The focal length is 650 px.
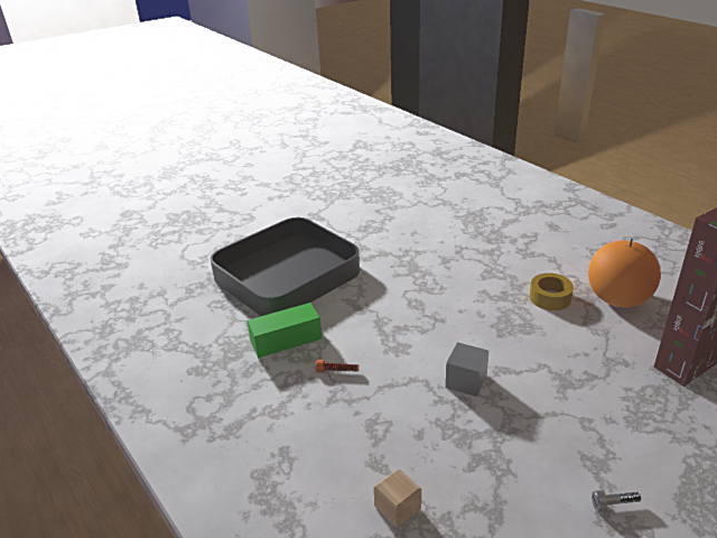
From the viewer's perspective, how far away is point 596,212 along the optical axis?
0.90 metres

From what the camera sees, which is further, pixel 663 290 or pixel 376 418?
pixel 663 290

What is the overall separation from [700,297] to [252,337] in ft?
1.41

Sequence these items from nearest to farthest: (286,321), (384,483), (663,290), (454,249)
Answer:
(384,483)
(286,321)
(663,290)
(454,249)

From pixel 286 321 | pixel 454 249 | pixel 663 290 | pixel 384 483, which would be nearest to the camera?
pixel 384 483

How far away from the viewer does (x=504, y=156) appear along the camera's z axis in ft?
3.48

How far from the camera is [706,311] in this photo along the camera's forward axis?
558 mm

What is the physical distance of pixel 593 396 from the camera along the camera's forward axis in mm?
605

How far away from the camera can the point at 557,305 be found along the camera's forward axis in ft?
2.34

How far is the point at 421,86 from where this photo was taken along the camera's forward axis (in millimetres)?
2637

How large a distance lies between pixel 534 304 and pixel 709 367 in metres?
0.19

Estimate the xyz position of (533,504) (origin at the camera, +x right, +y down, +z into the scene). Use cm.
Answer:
(14.0, 18.9, 51.2)

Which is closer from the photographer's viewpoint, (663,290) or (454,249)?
(663,290)

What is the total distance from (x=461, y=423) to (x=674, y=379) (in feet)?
0.72

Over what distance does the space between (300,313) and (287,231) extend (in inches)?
8.00

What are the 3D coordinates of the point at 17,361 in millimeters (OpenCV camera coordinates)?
(-935, 254, 1847)

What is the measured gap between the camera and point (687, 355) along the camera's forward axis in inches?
23.31

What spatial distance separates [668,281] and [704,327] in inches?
7.69

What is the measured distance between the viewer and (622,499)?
1.638 ft

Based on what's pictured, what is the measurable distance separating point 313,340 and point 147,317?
7.69 inches

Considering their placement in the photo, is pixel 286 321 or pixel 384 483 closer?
pixel 384 483

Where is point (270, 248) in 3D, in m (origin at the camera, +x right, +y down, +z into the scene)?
(-0.113, -0.027, 0.847)

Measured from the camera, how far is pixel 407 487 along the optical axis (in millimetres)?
502
